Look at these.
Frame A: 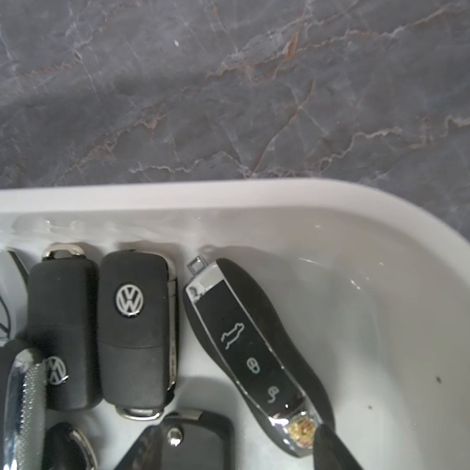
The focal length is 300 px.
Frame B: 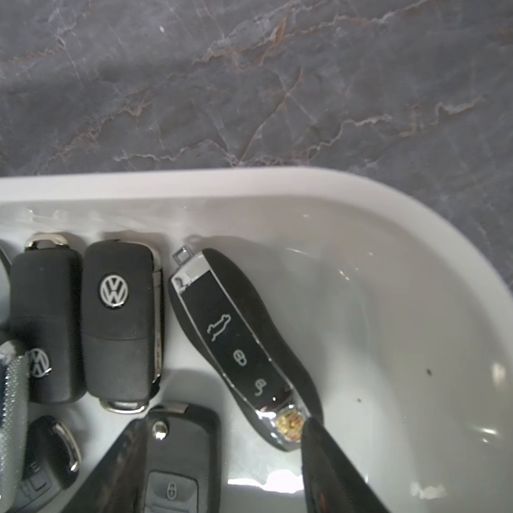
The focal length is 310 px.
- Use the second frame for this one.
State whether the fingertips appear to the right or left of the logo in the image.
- right
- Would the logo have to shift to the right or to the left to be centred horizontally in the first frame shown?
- right
